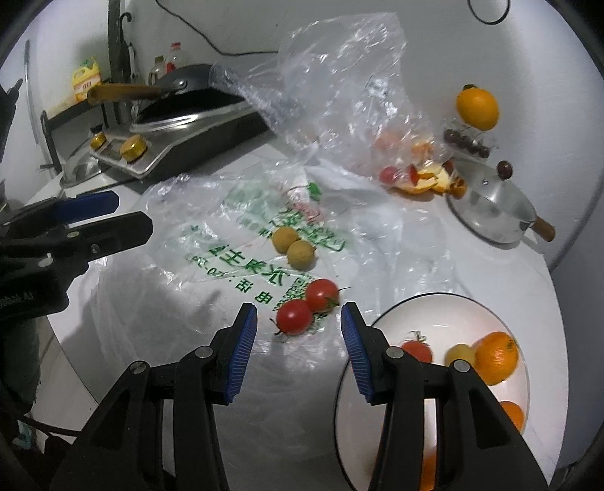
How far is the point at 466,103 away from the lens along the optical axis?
0.29 metres

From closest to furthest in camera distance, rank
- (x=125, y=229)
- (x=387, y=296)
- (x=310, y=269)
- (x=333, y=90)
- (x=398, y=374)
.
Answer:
(x=398, y=374) < (x=125, y=229) < (x=387, y=296) < (x=310, y=269) < (x=333, y=90)

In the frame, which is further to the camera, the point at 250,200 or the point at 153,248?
the point at 250,200

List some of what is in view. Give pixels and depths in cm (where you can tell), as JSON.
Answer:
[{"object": "white round bowl", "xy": [446, 306], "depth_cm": 15.7}, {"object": "printed clear plastic bag", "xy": [234, 241]}]

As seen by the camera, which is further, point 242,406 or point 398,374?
point 242,406

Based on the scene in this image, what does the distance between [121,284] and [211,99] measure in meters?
0.35

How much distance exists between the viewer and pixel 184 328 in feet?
0.54

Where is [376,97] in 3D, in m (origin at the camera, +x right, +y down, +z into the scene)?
(0.108, -0.206, 0.259)

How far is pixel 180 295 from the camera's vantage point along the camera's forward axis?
0.615 feet

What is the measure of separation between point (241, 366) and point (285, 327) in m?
0.08

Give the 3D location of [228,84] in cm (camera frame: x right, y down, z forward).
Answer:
(-13.3, -30.7, 34.8)

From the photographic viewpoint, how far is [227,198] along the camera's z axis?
0.874 ft

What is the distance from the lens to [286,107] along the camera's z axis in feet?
1.12

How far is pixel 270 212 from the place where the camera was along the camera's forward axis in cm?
26.5

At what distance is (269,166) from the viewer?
26.2 cm

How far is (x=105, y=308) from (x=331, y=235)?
9.73 inches

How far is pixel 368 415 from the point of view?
0.12 m

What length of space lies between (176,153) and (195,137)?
0.04 m
